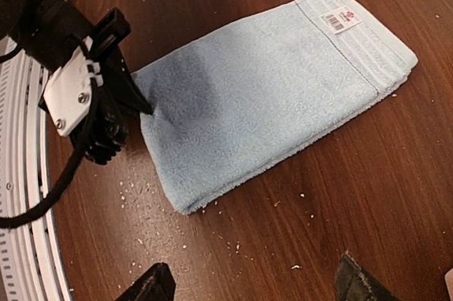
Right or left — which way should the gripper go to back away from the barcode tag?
left
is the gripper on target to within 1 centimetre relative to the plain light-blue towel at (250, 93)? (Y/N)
N
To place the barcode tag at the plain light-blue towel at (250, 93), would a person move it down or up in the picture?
down
